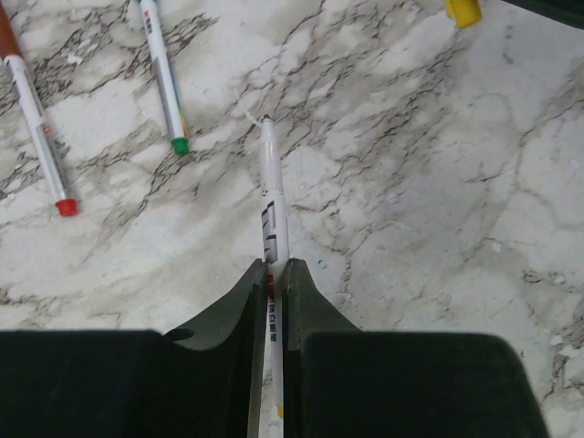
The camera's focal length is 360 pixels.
| the thin white uncapped pen at pixel (x=272, y=205) camera distance (mm) | 139 |
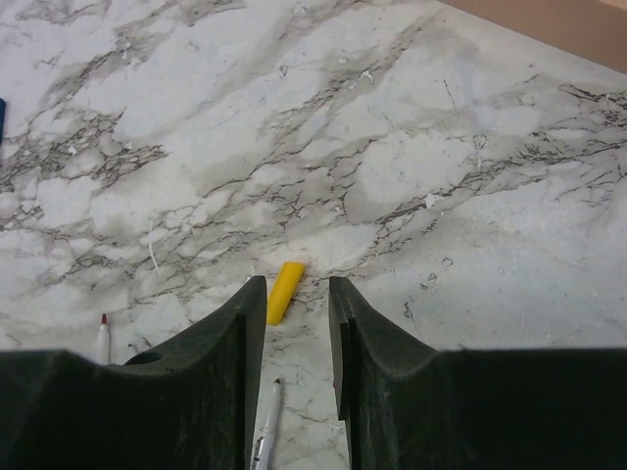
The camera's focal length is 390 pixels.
| the yellow cap at pixel (x=285, y=292) camera distance (mm) | 234 |
